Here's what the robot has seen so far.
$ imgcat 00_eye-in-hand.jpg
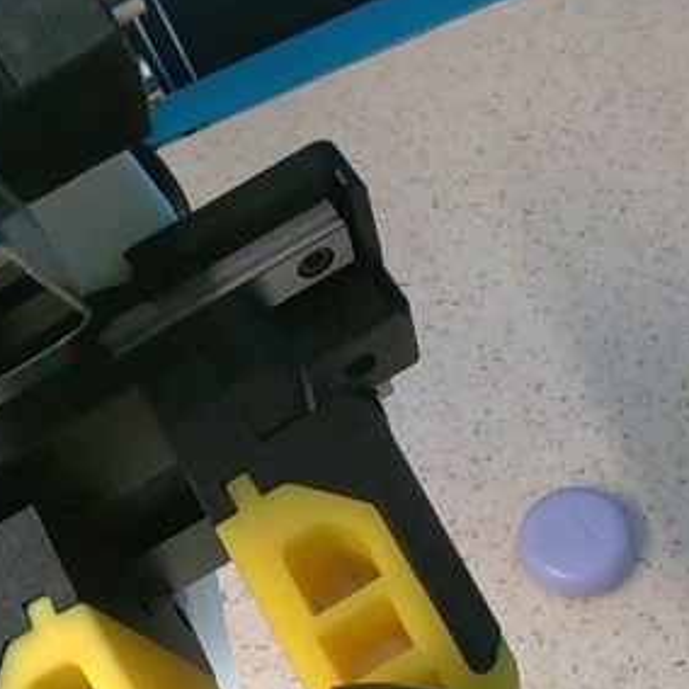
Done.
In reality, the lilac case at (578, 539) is 5.0 cm wide.
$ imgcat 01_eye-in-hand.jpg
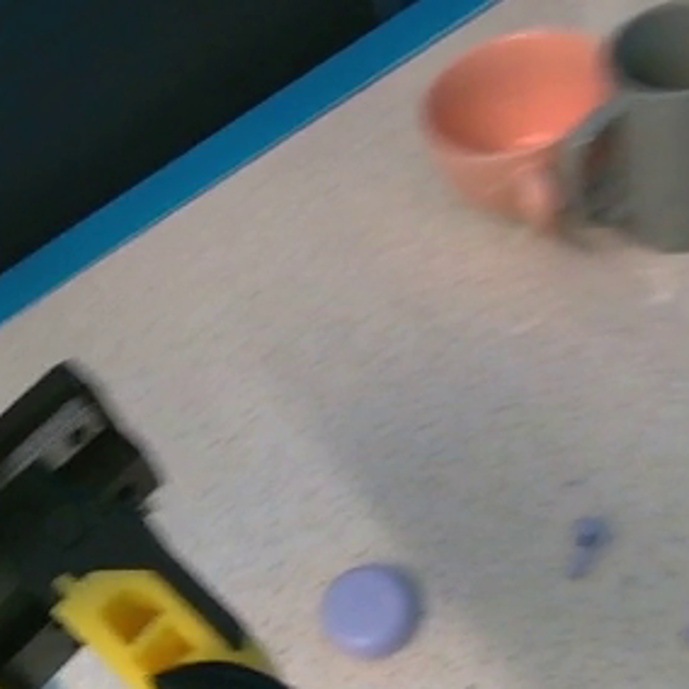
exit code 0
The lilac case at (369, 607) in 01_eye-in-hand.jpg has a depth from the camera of 48.3 cm.
